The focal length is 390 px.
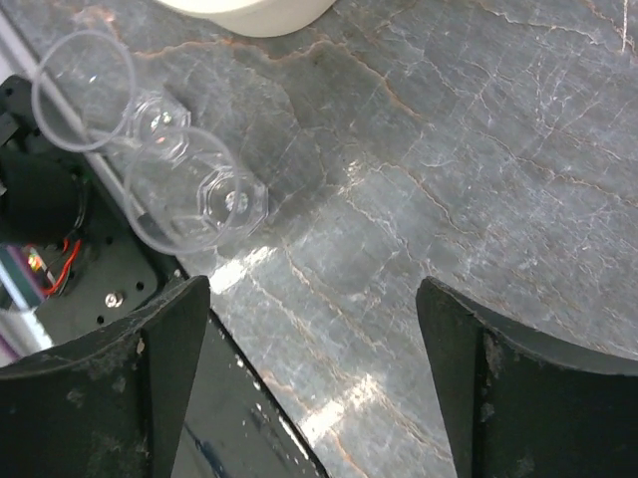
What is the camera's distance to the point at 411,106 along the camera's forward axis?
0.240m

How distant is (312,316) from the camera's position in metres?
0.253

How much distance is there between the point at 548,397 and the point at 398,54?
0.226 meters

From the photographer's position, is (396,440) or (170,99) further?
(170,99)

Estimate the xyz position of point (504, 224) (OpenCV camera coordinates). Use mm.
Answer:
(111, -9, 229)

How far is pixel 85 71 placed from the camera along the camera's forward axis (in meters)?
0.287

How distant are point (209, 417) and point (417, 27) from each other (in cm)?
28.8

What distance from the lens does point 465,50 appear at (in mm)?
233

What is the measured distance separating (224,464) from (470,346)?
0.753ft

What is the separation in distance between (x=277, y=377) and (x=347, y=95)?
19.0cm

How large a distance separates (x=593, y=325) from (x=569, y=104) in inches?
5.02

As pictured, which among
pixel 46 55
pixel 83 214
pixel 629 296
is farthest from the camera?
pixel 46 55

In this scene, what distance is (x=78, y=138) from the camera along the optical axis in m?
0.285

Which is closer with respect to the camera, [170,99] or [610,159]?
[610,159]

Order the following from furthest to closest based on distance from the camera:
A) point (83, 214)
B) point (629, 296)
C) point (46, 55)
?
point (46, 55), point (83, 214), point (629, 296)

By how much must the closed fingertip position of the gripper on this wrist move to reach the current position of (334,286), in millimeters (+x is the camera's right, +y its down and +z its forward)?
(13, 12, 101)

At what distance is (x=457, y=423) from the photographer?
111mm

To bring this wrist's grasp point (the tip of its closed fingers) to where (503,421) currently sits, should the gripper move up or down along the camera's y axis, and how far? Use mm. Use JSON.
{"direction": "down", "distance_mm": 21}

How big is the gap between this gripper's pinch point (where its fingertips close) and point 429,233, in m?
0.115

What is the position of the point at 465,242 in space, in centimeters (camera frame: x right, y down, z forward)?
(8.9, 0.2, 23.4)

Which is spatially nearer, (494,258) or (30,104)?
(494,258)

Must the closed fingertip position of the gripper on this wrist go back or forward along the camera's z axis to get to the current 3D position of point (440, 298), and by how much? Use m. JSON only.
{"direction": "back", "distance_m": 0.025}

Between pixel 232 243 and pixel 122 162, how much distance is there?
0.342ft

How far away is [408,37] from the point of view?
9.44 inches

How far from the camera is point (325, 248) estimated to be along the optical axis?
9.88 inches

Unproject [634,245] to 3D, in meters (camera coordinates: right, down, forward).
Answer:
(0.177, 0.003, 0.216)

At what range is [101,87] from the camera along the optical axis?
284 millimetres
